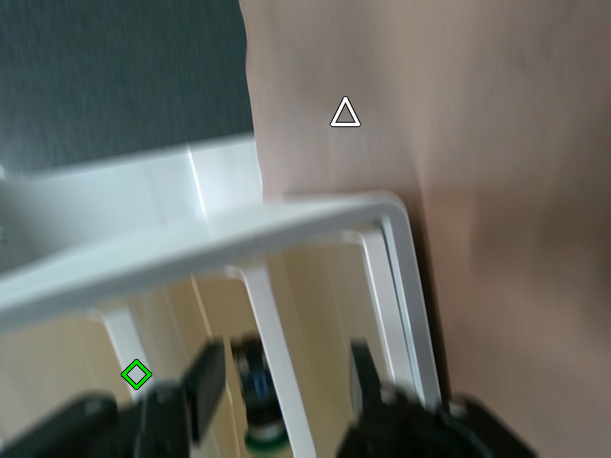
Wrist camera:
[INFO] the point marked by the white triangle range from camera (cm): 26.5
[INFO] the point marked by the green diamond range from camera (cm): 17.4
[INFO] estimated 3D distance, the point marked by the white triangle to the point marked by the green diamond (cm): 20.9
